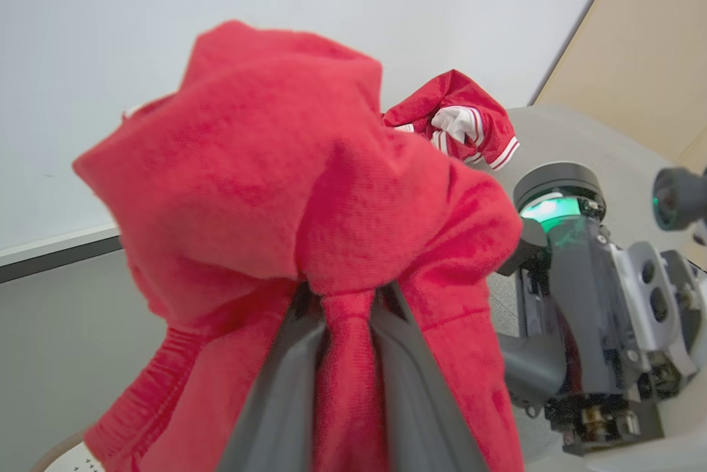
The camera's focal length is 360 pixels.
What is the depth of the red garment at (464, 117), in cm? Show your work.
Physical size ≈ 19.0 cm
Opposite edges: (412, 93), (518, 143)
Apparent size = √((518 − 412)² + (143 − 93)²) = 117 px
Distance from the camera = focal length × physical size / apparent size = 360 × 19.0 / 117 = 58.5 cm
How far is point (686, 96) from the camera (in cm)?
112.5
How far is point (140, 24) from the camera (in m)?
0.509
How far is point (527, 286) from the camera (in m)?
0.158
